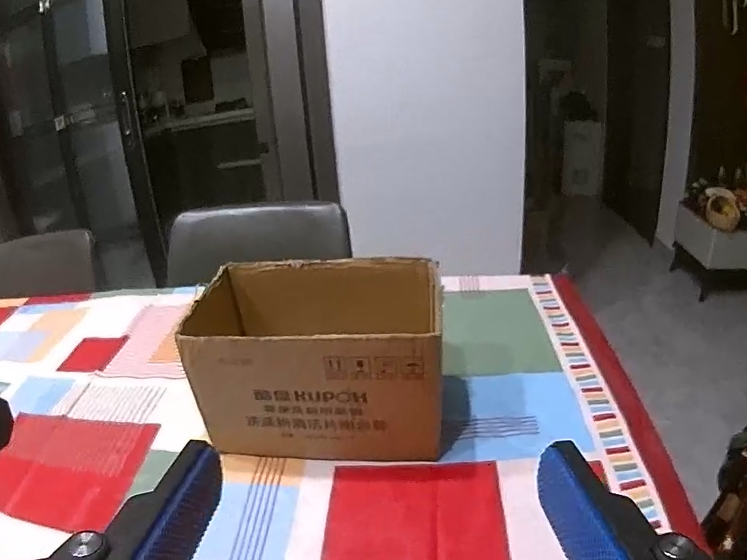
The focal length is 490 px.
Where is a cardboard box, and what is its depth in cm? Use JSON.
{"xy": [304, 359], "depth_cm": 39.4}
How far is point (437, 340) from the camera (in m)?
0.378
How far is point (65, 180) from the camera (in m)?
1.618
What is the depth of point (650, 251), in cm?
254.2
